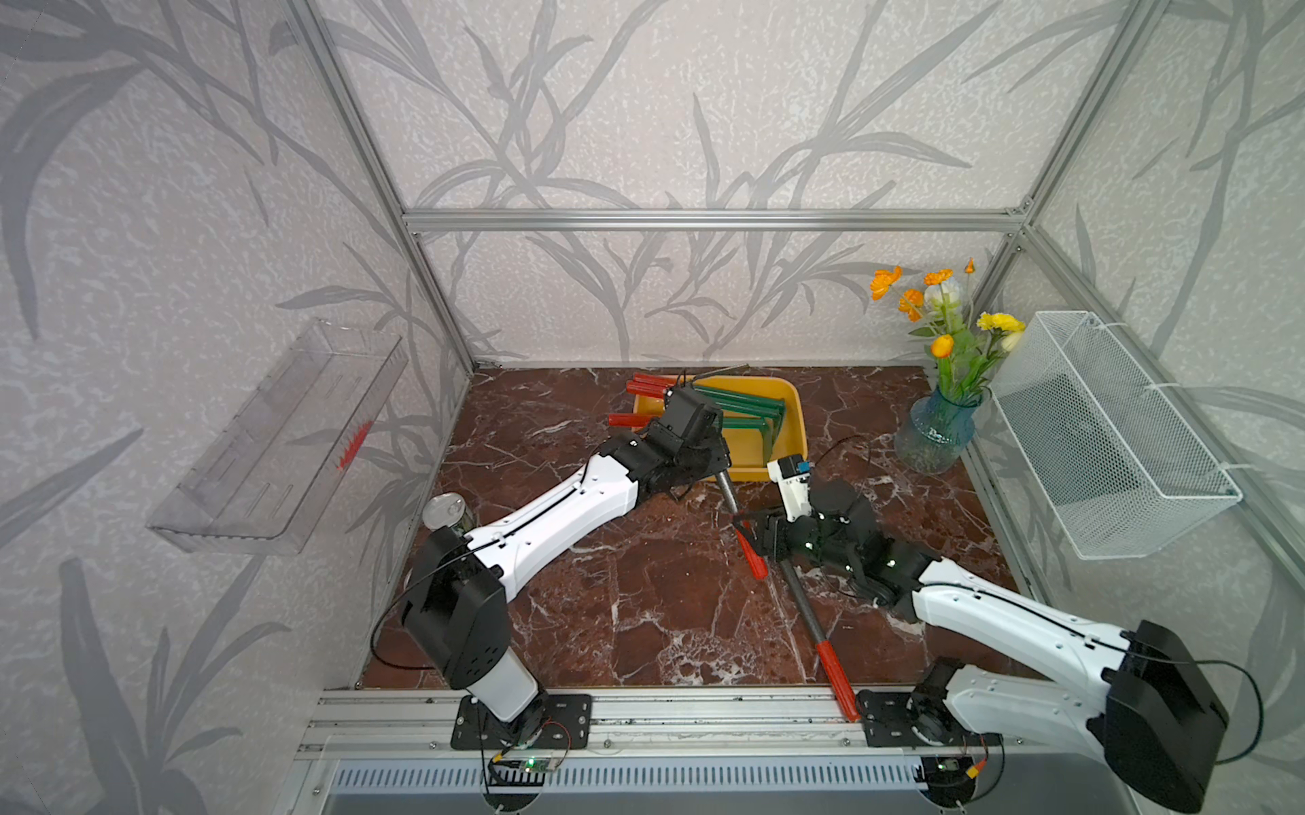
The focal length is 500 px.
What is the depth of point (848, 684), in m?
0.766
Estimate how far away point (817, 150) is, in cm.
88.8
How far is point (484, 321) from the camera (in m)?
1.171
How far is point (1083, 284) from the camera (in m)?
0.842
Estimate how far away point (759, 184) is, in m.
0.936
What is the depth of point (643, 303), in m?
1.143
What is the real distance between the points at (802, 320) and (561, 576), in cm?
77.1
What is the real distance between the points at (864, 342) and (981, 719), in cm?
83.9
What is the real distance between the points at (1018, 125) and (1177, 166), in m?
0.247
